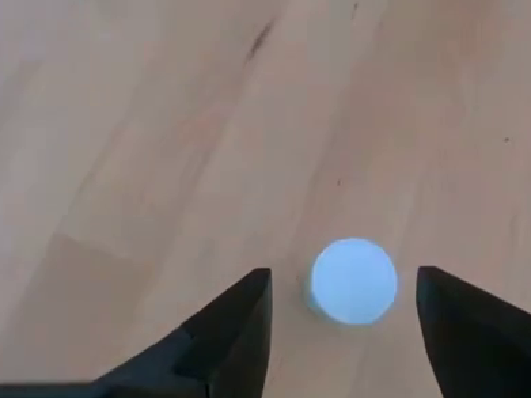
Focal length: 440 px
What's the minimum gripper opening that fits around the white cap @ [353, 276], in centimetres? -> 2.7cm
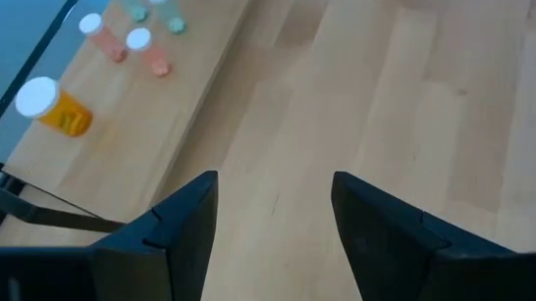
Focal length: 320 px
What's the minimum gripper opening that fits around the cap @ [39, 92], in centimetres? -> 4.6cm
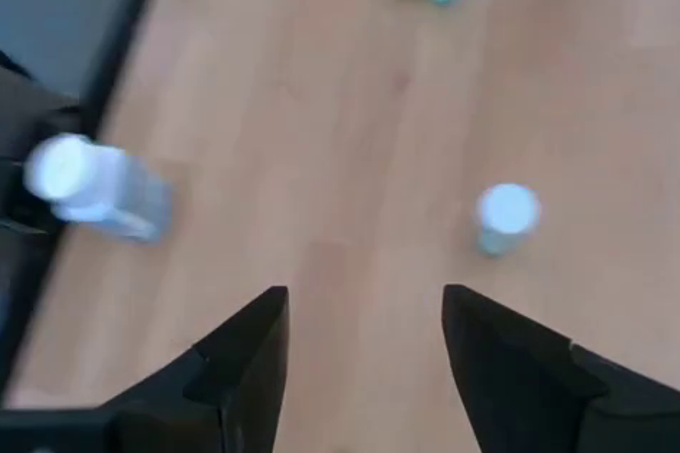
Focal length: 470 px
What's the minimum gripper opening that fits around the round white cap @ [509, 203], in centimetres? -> 2.9cm
